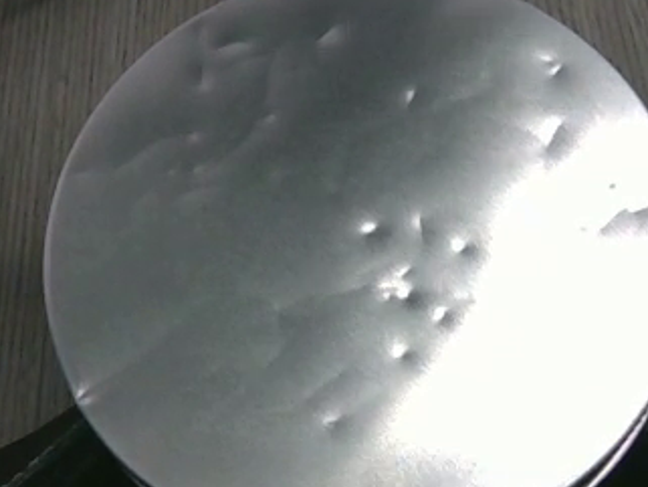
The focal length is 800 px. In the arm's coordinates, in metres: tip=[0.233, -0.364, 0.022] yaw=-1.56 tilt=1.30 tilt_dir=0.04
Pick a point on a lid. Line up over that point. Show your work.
Lid: at (366, 241)
Going straight down, the gripper lands at: (379, 394)
Offset right in the picture ≈ 0.004 m
Offset up in the picture ≈ 0.002 m
Picture right, in the arm's axes = (cos(yaw), sin(yaw)) = (cos(-1.56), sin(-1.56)) = (0.011, -1.000)
Picture up, in the arm's axes = (-sin(yaw), cos(yaw)) = (1.000, 0.011)
Move = offset right · picture right + offset up · picture up = 0.004 · (0.011, -1.000) + 0.002 · (1.000, 0.011) = (0.002, -0.004) m
Target = tip + move = (0.233, -0.364) + (0.002, -0.004) = (0.235, -0.368) m
Distance to move = √(0.002² + (-0.004)²) = 0.004 m
Lined up to begin with (within 0.02 m)? 0.004 < 0.02, so yes
